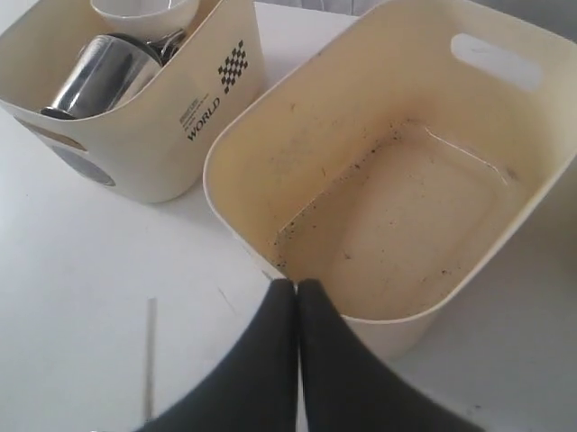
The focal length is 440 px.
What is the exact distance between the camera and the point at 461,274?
373 mm

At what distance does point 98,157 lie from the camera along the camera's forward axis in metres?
0.37

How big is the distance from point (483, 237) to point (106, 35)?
1.213 ft

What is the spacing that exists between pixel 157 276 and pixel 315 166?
17.6 centimetres

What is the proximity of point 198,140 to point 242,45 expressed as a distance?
104 millimetres

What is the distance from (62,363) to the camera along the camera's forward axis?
0.38 metres

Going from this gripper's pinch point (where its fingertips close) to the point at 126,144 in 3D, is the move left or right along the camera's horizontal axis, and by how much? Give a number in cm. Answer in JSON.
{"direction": "left", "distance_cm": 12.8}

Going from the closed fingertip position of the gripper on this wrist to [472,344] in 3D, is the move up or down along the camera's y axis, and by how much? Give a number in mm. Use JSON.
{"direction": "down", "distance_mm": 81}

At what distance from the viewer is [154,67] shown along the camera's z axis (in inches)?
15.09

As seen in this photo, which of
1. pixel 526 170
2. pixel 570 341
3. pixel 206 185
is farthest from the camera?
pixel 526 170

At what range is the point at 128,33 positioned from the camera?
434 millimetres

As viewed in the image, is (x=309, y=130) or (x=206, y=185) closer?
(x=206, y=185)

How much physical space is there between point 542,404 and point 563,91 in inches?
8.70

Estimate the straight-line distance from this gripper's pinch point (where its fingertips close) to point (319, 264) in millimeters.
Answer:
278

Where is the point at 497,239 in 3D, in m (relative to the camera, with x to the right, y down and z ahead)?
(0.181, 0.036, 0.386)

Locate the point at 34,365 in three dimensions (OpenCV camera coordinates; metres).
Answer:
(-0.213, 0.142, 0.378)

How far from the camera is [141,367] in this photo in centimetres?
36.6

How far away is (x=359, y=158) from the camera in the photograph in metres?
0.45

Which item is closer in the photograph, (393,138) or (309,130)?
(309,130)

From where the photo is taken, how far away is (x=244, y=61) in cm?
45.7

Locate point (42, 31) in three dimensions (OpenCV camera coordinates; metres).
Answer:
(-0.229, -0.156, 0.420)

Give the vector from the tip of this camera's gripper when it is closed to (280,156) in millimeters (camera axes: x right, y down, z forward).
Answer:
(-5, -66, 243)

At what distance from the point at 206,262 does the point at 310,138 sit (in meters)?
0.15

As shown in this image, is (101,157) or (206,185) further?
(101,157)

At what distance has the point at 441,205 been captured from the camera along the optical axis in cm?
41.1

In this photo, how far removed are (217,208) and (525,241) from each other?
0.27m

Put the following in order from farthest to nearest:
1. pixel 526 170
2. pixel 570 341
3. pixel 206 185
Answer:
1. pixel 526 170
2. pixel 570 341
3. pixel 206 185
